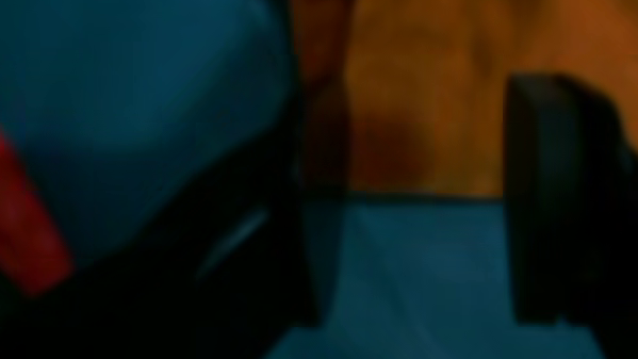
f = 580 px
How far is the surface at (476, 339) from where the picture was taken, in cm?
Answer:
I'd estimate 15.5 cm.
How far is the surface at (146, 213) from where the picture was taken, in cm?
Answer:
I'd estimate 16.9 cm.
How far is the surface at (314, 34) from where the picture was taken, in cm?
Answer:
I'd estimate 15.8 cm.
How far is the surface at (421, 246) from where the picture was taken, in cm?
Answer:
I'd estimate 15.7 cm.
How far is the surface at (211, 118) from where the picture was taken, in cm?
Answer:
I'd estimate 16.6 cm.
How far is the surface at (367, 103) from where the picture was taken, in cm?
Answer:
I'd estimate 15.3 cm.
